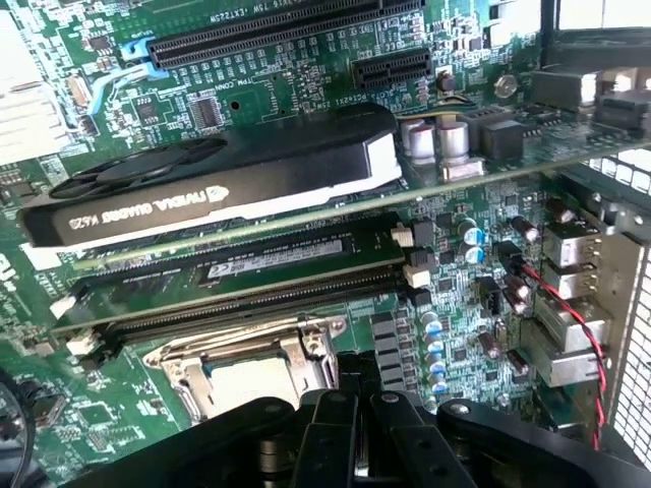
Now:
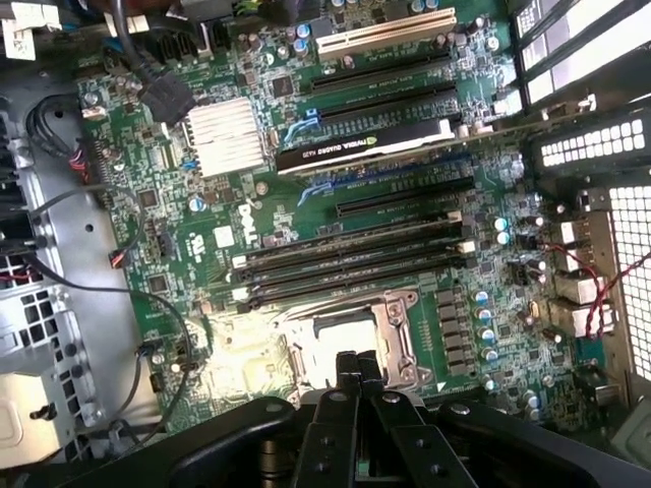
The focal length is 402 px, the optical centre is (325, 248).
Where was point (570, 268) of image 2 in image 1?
[560, 298]
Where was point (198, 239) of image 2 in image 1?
[1, 260]
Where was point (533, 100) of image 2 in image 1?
[565, 25]
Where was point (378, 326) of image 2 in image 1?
[292, 362]
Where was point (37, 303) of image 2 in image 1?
out of view
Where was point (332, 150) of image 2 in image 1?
[135, 216]
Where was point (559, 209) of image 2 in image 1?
[565, 218]
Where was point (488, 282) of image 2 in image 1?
[446, 302]
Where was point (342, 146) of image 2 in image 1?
[156, 207]
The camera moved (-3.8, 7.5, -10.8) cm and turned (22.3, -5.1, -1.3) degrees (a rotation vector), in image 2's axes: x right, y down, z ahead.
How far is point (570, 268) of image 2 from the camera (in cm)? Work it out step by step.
Same point in image 1: (560, 298)
Lens distortion: small
With the camera's turn undone = (560, 298) rotated by (-22.3, 5.1, 1.3) degrees = (648, 492)
Shift in y = 492 − 268 = 224 px
Pixels from centre = 492 − 248 = 244 px
Depth = (focal length × move down − pixels from centre × move ahead) / shift = (402 × 7.5 − 244 × (-10.8)) / 224 = (3015 − (-2635.2)) / 224 = 5650.2 / 224 = 25.2 cm
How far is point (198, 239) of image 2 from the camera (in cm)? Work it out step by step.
Same point in image 1: (1, 260)
Lens distortion: small
With the camera's turn undone = (1, 260) rotated by (-22.3, 5.1, 1.3) degrees = (30, 413)
Shift in y = 413 − 239 = 174 px
Pixels from centre = 413 − 248 = 165 px
Depth = (focal length × move down − pixels from centre × move ahead) / shift = (402 × 7.5 − 165 × (-10.8)) / 174 = (3015 − (-1782)) / 174 = 4797 / 174 = 27.6 cm
